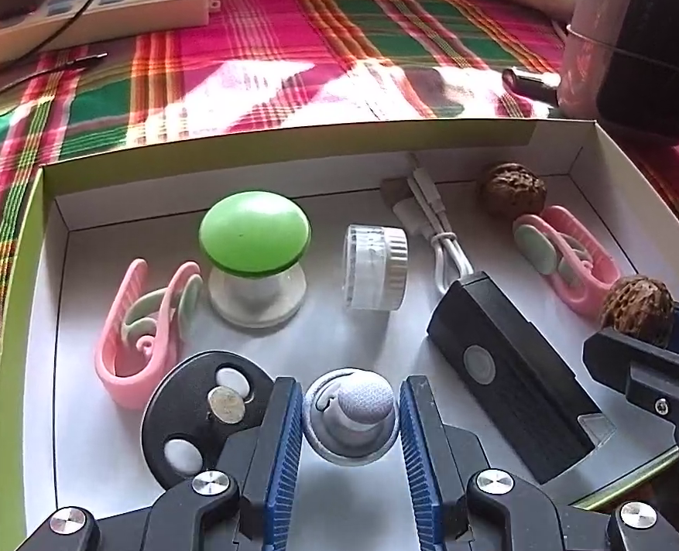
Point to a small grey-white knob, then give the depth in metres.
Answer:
[360,412], 0.102 metres

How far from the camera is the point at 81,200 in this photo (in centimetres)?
15.6

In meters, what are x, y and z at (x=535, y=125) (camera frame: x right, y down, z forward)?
(0.086, -0.066, 0.191)

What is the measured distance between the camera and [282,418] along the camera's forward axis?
0.100 meters

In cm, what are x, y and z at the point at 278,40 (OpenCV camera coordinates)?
(-4.1, -15.4, 28.5)

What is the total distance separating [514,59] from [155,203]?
0.282m

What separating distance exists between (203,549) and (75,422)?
0.271 feet

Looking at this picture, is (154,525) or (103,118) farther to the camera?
(103,118)

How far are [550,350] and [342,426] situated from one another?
6.6 centimetres

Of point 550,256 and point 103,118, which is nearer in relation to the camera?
point 550,256

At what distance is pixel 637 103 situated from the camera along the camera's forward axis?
8.98 inches

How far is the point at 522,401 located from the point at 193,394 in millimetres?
88

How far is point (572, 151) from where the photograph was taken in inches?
8.21

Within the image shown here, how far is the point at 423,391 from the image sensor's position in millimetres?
110

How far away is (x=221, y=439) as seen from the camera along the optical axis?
107mm

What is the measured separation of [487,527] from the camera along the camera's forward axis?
0.232 feet

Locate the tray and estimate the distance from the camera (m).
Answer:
[583,162], 0.209 m

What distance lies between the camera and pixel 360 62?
0.893 ft

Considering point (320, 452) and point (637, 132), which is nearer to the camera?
point (320, 452)
